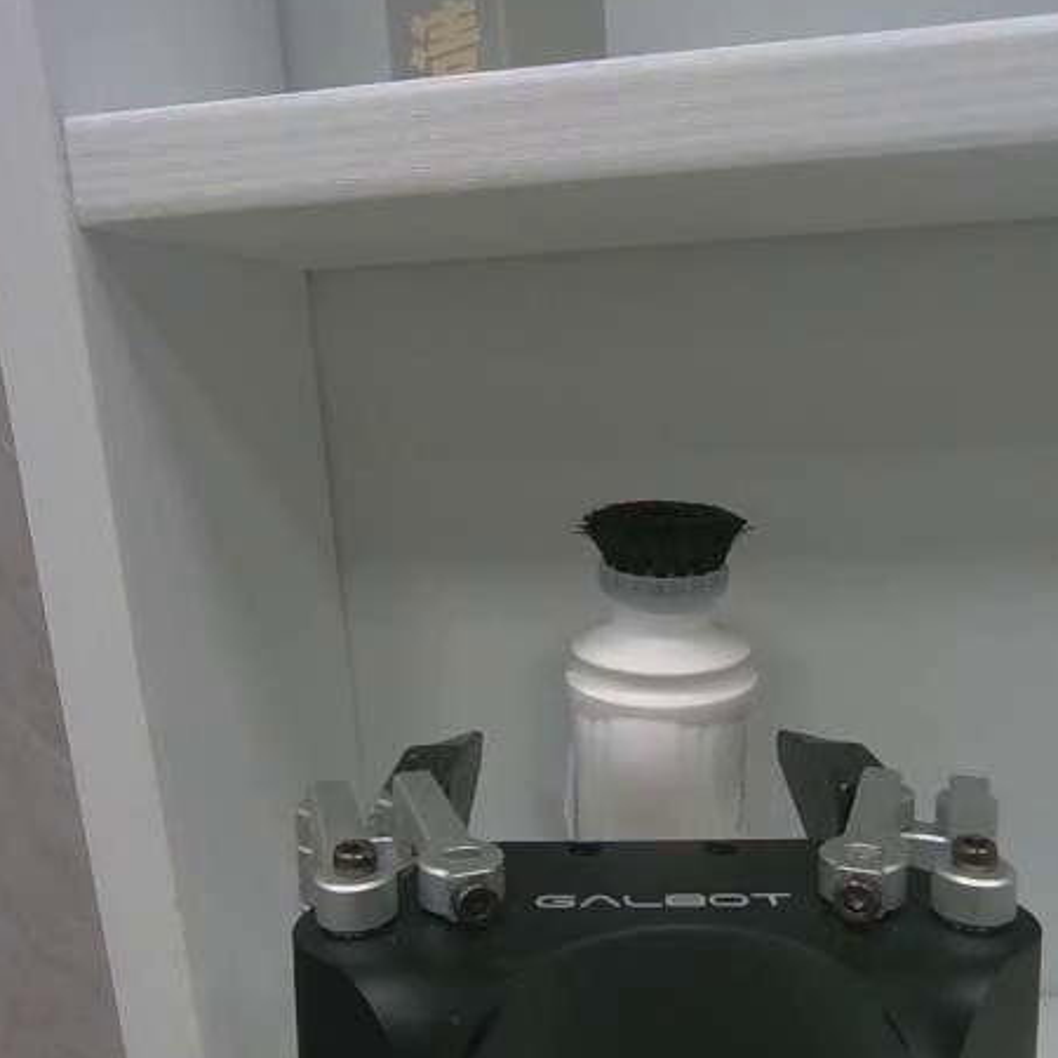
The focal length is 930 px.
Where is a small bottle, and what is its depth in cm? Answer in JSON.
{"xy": [661, 682], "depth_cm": 18.0}
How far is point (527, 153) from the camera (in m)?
0.141
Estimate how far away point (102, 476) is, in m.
0.153
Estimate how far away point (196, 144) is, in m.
0.145
